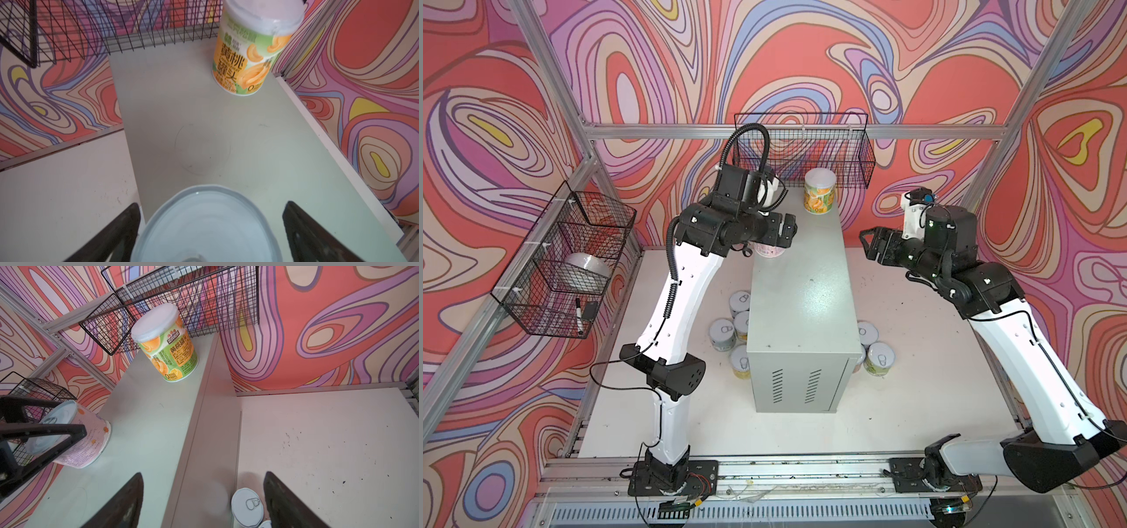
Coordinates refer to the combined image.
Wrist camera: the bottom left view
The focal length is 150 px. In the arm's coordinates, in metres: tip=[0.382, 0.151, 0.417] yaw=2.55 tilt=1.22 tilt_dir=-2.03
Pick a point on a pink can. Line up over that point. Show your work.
Pink can: pixel (86, 438)
Spot straight below the gripper: (253, 519)
Error right in the picture ≈ -0.177 m
Error up in the picture ≈ 0.072 m
Picture right, in the arm's axes = (cos(yaw), sin(yaw)) = (cos(2.55), sin(2.55)) = (-0.830, 0.558)
Picture up, in the arm's axes = (-sin(yaw), cos(yaw)) = (-0.558, -0.830)
Move = error right · picture right + error up · picture up = -0.177 · (-0.830, 0.558) + 0.072 · (-0.558, -0.830) = (0.107, -0.159) m
Goal = tip + move = (0.382, 0.151) + (0.107, -0.159) = (0.489, -0.008) m
Length of the move = √(0.107² + (-0.159)²) = 0.192 m
Lined up already (within 0.02 m)? 0.192 ≥ 0.02, so no
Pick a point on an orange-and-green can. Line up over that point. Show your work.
Orange-and-green can: pixel (167, 347)
Spot straight below the gripper: (253, 519)
Error right in the picture ≈ -0.044 m
Error up in the picture ≈ 0.162 m
Picture right, in the arm's axes = (cos(yaw), sin(yaw)) = (cos(2.55), sin(2.55)) = (-0.830, 0.558)
Picture up, in the arm's axes = (-sin(yaw), cos(yaw)) = (-0.558, -0.830)
Move = error right · picture right + error up · picture up = -0.044 · (-0.830, 0.558) + 0.162 · (-0.558, -0.830) = (-0.054, -0.159) m
Goal = tip + move = (0.382, 0.151) + (-0.054, -0.159) = (0.328, -0.008) m
Length of the move = √((-0.054)² + (-0.159)²) = 0.168 m
Lined up already (within 0.02 m)? 0.168 ≥ 0.02, so no
